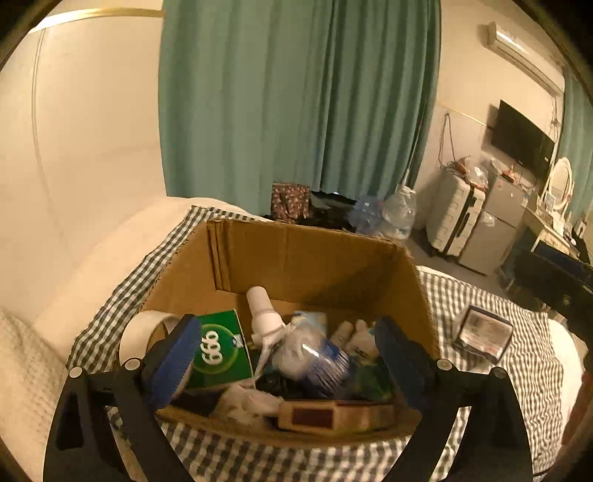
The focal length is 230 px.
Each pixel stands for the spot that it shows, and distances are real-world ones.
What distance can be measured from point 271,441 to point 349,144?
2.013 metres

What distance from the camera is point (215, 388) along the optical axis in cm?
18.0

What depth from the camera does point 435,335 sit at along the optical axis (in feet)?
0.565

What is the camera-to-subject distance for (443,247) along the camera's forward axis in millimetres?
1430

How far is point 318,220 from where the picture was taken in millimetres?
1520

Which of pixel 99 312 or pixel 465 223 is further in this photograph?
pixel 465 223

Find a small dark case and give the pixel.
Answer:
[482, 334]

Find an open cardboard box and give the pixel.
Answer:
(297, 256)

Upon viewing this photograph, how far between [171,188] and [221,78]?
1.473 ft

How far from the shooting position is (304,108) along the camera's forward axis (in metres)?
1.398

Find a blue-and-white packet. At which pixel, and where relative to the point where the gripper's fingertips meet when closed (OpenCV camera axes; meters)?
[315,356], offset (0.030, 0.074, 0.092)

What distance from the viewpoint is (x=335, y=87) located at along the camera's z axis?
1467mm

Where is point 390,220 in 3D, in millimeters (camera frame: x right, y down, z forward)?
(688, -225, 1397)

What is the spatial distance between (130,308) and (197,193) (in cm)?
57.1

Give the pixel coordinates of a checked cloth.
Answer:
(456, 295)

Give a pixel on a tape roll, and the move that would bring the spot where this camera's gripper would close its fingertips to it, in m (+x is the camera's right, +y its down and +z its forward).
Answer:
(148, 330), offset (-0.109, 0.025, 0.017)

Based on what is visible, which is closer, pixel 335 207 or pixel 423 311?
pixel 423 311

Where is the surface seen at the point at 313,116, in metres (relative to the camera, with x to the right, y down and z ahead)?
(0.206, -1.095, 1.579)

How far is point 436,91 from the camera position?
3.676 feet

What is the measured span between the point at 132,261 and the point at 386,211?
4.776 ft

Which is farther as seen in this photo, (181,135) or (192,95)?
(181,135)

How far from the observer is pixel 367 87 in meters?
1.387

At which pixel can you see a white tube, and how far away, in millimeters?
(263, 312), 293 millimeters
